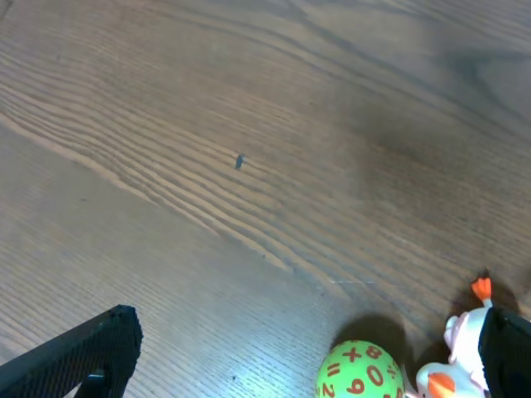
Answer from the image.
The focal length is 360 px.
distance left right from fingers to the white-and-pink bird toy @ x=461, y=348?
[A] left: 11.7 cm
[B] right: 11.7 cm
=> B
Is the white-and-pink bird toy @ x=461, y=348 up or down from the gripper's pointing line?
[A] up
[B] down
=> B
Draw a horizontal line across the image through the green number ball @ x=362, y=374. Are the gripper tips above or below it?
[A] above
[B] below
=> A
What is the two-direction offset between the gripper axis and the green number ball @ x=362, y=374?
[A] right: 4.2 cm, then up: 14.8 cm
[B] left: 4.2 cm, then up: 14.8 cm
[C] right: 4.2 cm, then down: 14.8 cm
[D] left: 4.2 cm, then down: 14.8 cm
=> C
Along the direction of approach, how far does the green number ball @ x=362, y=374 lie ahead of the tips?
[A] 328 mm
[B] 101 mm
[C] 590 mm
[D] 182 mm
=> B
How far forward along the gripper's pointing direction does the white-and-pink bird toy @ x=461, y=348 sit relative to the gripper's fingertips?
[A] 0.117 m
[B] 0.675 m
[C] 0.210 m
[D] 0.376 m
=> A
